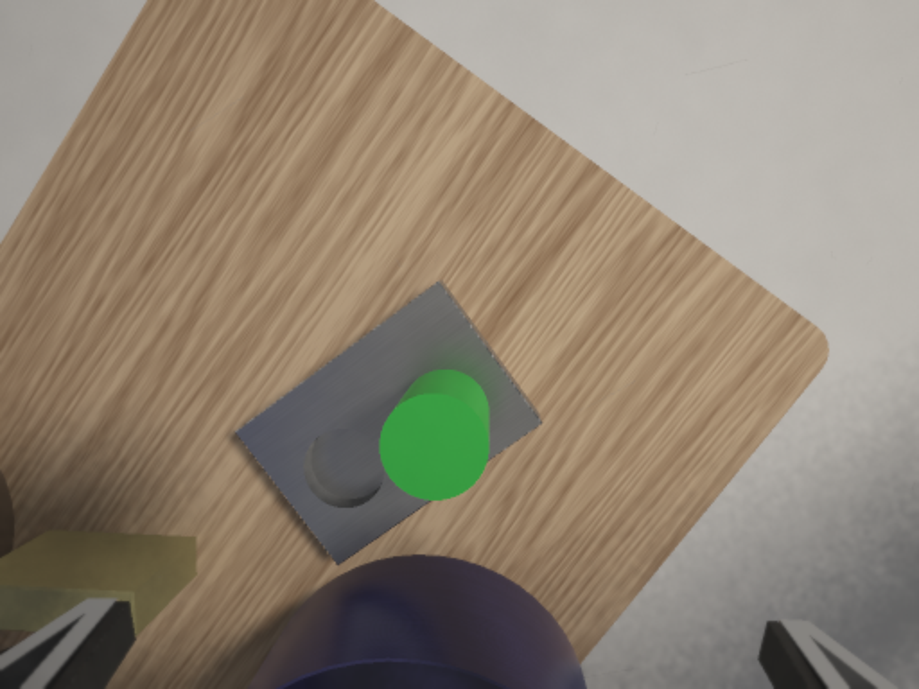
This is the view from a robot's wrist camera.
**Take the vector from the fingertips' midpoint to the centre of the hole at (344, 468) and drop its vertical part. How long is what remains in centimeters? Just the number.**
4.6

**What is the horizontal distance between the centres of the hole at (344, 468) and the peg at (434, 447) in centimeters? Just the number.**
4.1

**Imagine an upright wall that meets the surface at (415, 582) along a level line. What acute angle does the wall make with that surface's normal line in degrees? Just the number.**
89

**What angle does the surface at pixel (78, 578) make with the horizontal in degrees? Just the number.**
90

